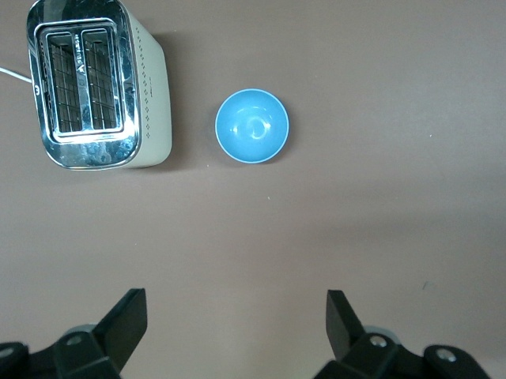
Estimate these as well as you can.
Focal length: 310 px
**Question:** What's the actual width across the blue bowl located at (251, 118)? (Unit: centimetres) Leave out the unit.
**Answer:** 13.6

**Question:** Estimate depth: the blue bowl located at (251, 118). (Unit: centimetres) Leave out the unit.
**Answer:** 59.8

